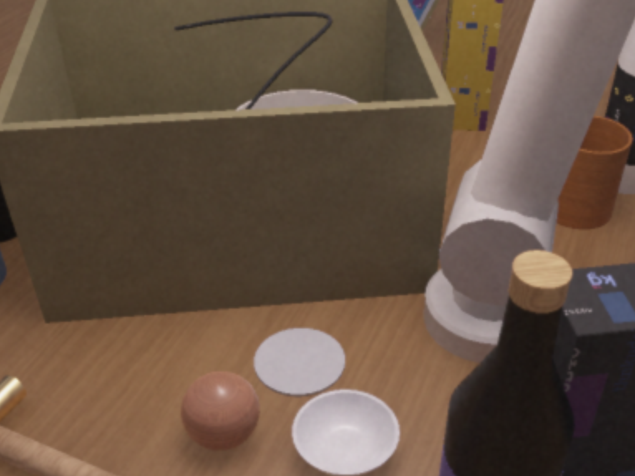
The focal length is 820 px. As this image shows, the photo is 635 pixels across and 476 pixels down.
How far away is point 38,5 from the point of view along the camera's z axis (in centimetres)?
90.5

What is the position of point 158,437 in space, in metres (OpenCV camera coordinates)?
(-0.139, 0.174, 0.716)

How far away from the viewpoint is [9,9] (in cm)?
145.7

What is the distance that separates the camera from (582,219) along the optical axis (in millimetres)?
934

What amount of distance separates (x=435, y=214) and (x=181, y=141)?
0.824ft

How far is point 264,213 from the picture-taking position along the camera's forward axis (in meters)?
0.777

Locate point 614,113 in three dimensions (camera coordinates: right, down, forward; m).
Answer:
(0.345, -0.144, 0.958)

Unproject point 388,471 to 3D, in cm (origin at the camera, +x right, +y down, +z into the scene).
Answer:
(6.0, 19.7, 68.2)

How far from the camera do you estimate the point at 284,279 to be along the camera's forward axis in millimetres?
829

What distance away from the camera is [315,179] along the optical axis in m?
0.760

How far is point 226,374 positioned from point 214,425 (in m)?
0.047

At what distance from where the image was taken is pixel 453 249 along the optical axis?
71.7cm

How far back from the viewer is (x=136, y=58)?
979 millimetres

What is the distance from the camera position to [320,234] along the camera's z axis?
799 mm
